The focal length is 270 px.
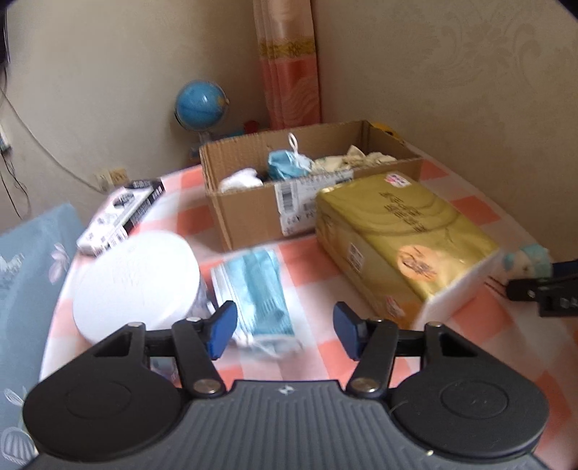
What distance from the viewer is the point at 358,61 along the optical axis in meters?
0.520

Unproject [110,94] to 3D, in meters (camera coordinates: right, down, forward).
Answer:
(-0.768, -0.647, 0.857)

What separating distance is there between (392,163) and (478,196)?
0.570 ft

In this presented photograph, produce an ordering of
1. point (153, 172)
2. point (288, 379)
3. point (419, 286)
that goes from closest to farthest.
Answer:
point (419, 286)
point (288, 379)
point (153, 172)

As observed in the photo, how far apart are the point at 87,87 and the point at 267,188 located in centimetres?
120.4

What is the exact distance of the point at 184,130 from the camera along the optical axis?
1.086 m

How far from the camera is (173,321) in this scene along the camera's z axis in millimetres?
138

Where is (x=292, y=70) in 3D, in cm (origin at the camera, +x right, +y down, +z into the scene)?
(1.9, -51.7, 69.2)

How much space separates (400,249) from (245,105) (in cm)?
115.3

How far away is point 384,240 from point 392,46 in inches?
18.05

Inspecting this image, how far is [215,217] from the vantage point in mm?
232

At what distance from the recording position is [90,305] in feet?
0.457

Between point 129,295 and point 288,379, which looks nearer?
point 129,295

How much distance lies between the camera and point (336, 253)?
228mm

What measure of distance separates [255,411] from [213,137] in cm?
117.8

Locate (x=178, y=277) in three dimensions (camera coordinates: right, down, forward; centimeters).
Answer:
(-6.6, 2.1, 15.4)

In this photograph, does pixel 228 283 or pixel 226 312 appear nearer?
pixel 226 312

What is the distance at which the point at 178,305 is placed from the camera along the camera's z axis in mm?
143

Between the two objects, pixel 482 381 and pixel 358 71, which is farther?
pixel 358 71

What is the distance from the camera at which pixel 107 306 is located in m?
0.139

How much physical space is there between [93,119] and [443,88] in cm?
129.4

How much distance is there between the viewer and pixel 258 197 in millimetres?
228

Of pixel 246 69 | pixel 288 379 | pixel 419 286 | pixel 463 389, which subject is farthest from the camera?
pixel 246 69
